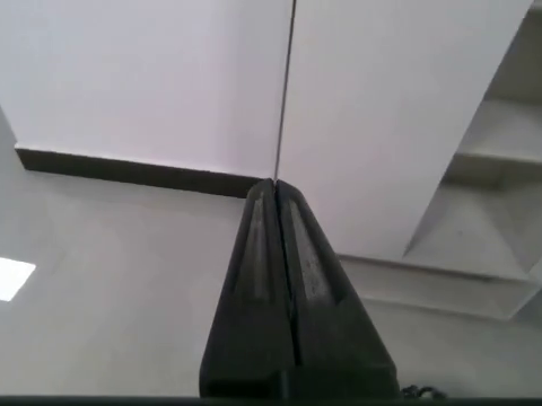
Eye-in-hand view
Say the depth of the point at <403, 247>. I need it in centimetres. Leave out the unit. 53.6
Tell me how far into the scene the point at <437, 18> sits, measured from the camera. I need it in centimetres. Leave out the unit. 32.2
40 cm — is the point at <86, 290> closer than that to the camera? no
